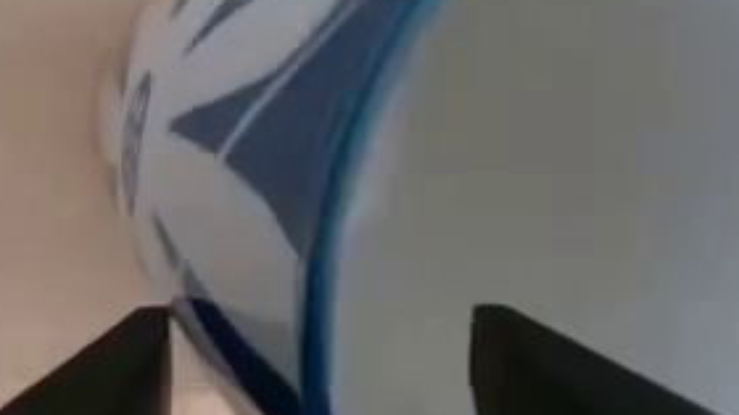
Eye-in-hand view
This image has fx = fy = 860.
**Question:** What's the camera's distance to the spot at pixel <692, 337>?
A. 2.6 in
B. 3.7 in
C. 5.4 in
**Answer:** C

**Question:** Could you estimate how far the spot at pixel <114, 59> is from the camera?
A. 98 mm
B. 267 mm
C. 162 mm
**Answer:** C

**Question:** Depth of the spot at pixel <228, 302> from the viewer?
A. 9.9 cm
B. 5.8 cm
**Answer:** A

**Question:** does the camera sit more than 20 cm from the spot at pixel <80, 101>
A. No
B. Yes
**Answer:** A

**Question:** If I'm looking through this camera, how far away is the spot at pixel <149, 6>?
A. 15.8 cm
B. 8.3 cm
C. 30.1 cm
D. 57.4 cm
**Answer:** A

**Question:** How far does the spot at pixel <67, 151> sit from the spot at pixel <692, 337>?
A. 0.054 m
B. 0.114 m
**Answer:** B

